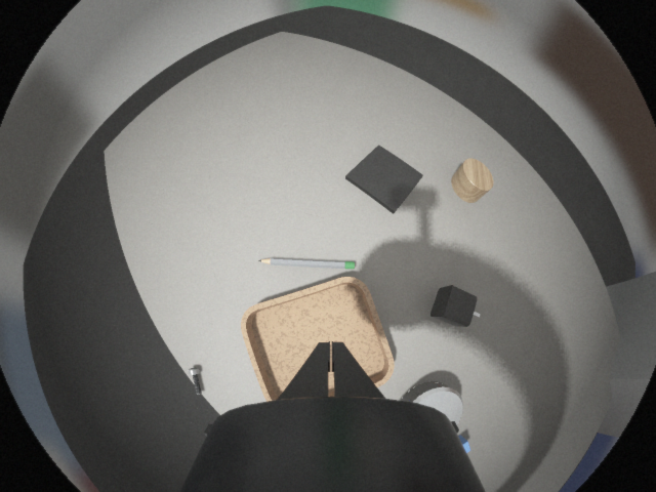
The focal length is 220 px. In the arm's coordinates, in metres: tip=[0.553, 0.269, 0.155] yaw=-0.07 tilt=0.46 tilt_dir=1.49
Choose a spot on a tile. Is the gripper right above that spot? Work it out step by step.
Tile: at (384, 177)
Where the gripper would land: (330, 329)
Error right in the picture ≈ 0.079 m
Error up in the picture ≈ 0.198 m
Picture right, in the arm's axes = (cos(yaw), sin(yaw)) = (cos(-0.07), sin(-0.07)) = (0.998, -0.070)
Picture up, in the arm's axes = (-sin(yaw), cos(yaw)) = (0.070, 0.998)
Move = error right × picture right + error up × picture up = 0.079 × (0.998, -0.070) + 0.198 × (0.070, 0.998) = (0.093, 0.192) m
Goal = tip + move = (0.553, 0.269) + (0.093, 0.192) = (0.646, 0.461) m
Length of the move = √(0.093² + 0.192²) = 0.213 m
Lined up (within 0.02 m)? 0.213 ≥ 0.02, so no
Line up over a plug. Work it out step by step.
Plug: at (454, 306)
Where the gripper would land: (330, 329)
Error right in the picture ≈ 0.139 m
Error up in the picture ≈ 0.017 m
Picture right, in the arm's axes = (cos(yaw), sin(yaw)) = (cos(-0.07), sin(-0.07)) = (0.998, -0.070)
Picture up, in the arm's axes = (-sin(yaw), cos(yaw)) = (0.070, 0.998)
Move = error right × picture right + error up × picture up = 0.139 × (0.998, -0.070) + 0.017 × (0.070, 0.998) = (0.140, 0.007) m
Goal = tip + move = (0.553, 0.269) + (0.140, 0.007) = (0.693, 0.276) m
Length of the move = √(0.140² + 0.007²) = 0.140 m
Lined up before the move (within 0.02 m)? 0.140 ≥ 0.02, so no
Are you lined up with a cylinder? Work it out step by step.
Cylinder: at (472, 180)
Where the gripper would land: (330, 329)
Error right in the picture ≈ 0.204 m
Error up in the picture ≈ 0.183 m
Picture right, in the arm's axes = (cos(yaw), sin(yaw)) = (cos(-0.07), sin(-0.07)) = (0.998, -0.070)
Picture up, in the arm's axes = (-sin(yaw), cos(yaw)) = (0.070, 0.998)
Move = error right × picture right + error up × picture up = 0.204 × (0.998, -0.070) + 0.183 × (0.070, 0.998) = (0.216, 0.168) m
Goal = tip + move = (0.553, 0.269) + (0.216, 0.168) = (0.769, 0.437) m
Length of the move = √(0.216² + 0.168²) = 0.274 m
Lined up (within 0.02 m)? 0.274 ≥ 0.02, so no
